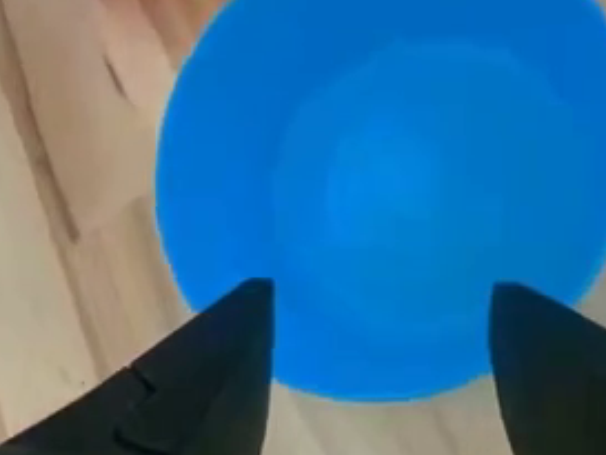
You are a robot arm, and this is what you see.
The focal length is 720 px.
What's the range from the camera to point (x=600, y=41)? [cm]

14.3 centimetres

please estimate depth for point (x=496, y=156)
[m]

0.192 metres

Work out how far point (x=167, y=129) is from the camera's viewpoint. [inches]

7.3 inches

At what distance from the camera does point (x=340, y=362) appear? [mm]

170 millimetres

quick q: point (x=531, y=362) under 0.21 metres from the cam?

Yes

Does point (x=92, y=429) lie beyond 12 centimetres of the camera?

No

